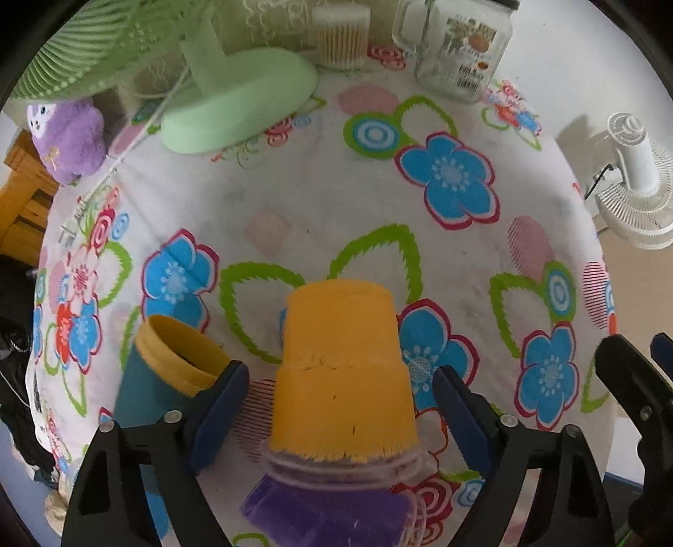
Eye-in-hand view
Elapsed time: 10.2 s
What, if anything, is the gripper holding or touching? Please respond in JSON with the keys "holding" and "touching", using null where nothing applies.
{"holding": null, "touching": null}

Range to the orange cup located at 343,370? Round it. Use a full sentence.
The z-distance from the camera to the orange cup located at 343,370 is 9 centimeters.

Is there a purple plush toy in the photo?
Yes, there is.

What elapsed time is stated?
10.2 s

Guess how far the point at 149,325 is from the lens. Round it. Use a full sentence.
The picture puts the point at 149,325 at a depth of 11 centimeters.

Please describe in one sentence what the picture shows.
The picture shows a gripper over a table with a floral tablecloth, on which several cup-like objects, a fan, a container of cotton swabs and a glass jar are placed.

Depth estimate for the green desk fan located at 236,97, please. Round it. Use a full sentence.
The range from the camera to the green desk fan located at 236,97 is 17 centimeters.

